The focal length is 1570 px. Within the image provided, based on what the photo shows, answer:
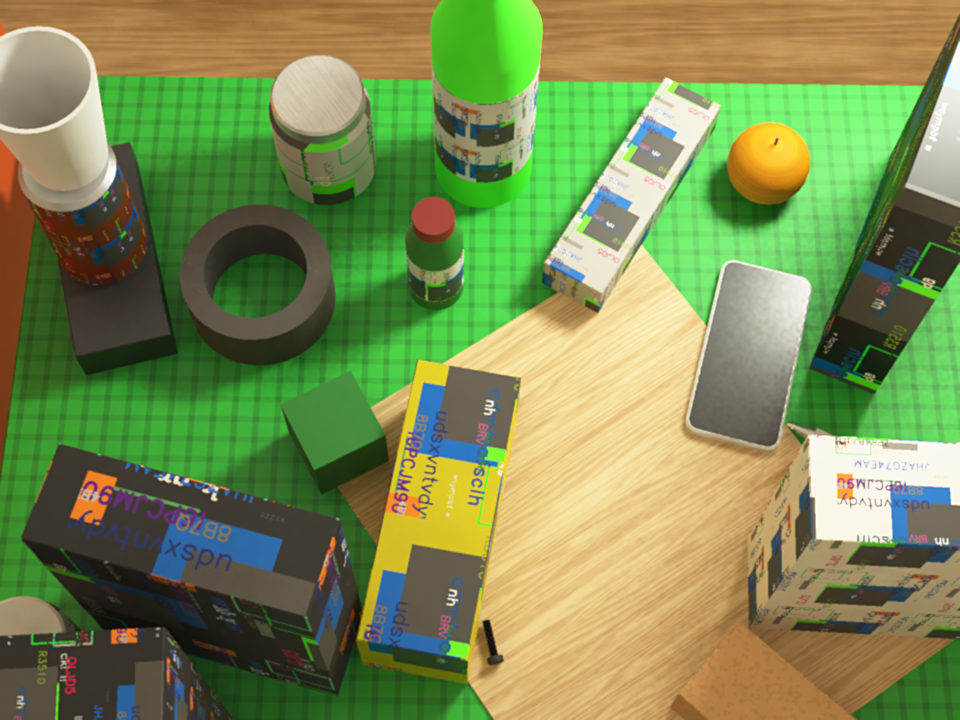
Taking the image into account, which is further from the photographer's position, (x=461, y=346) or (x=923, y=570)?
(x=461, y=346)

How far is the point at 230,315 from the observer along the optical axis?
1135 mm

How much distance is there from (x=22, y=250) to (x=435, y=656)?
0.523 m

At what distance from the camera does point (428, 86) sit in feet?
4.164

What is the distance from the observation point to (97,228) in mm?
1079

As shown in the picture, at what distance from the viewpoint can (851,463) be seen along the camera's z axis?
91.5 cm

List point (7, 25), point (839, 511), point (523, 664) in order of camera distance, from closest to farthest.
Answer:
1. point (839, 511)
2. point (523, 664)
3. point (7, 25)

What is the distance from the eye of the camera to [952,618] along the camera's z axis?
1042 mm

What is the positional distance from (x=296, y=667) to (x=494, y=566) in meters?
0.169

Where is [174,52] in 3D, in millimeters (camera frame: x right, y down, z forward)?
(-426, -429, 2190)

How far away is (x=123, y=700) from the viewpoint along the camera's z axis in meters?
0.787

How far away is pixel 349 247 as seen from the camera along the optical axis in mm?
1212

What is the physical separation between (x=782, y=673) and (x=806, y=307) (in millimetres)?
292

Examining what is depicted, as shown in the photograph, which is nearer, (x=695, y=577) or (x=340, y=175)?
(x=695, y=577)

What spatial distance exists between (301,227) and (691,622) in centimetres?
40.3

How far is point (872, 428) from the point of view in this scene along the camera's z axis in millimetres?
1157

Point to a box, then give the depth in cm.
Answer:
[440, 522], 104.5 cm

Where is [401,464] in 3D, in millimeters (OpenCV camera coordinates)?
(-53, 71, 1061)
